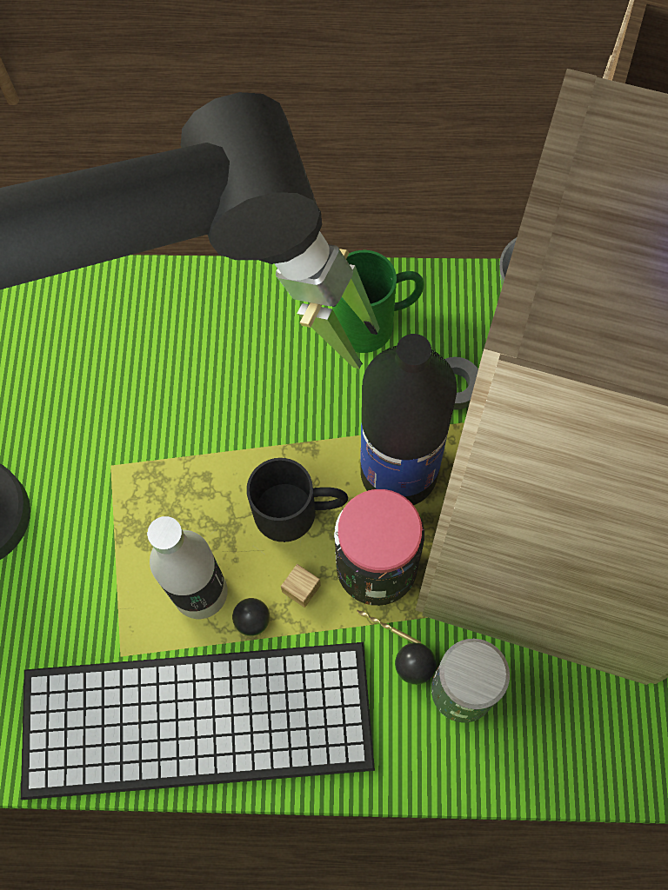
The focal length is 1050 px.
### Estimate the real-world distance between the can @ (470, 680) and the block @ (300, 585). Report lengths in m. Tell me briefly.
Close to 0.220 m.

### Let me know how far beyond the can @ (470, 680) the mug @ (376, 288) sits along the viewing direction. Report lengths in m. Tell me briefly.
Estimated 0.245 m.

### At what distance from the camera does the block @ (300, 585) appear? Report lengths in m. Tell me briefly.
1.114 m, roughly.

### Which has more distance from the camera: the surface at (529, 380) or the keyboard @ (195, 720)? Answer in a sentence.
The keyboard @ (195, 720) lies farther out.

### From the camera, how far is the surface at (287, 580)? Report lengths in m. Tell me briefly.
1.116 m, roughly.

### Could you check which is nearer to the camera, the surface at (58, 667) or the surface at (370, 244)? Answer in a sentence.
Pretty sure it's the surface at (58, 667).

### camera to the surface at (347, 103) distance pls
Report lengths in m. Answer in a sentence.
That's 2.427 m.

